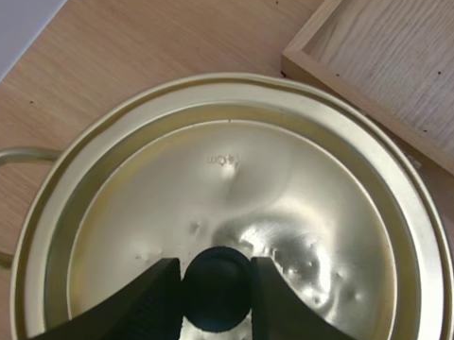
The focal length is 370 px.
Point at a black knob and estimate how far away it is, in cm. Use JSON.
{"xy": [217, 286], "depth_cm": 12.2}
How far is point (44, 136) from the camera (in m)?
0.234
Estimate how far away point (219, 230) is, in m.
0.144
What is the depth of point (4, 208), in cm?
23.1
